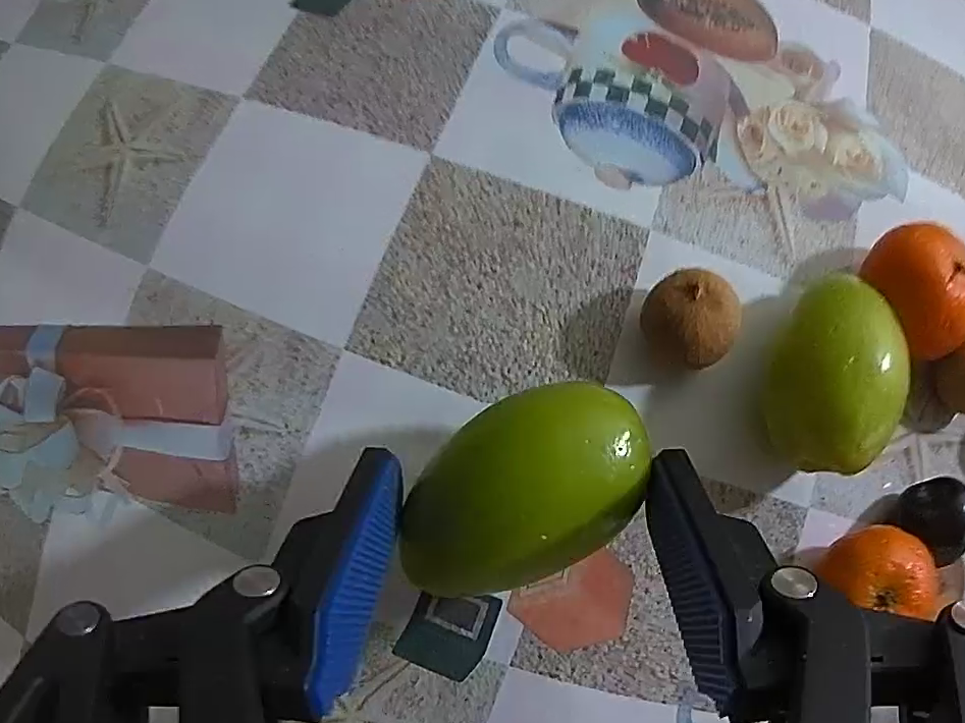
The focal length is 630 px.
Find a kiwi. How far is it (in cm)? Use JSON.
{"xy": [689, 313], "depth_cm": 14.7}
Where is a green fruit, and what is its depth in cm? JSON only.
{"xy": [542, 479], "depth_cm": 10.5}
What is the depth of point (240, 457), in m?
0.149
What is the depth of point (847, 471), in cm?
13.5
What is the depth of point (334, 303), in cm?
16.3
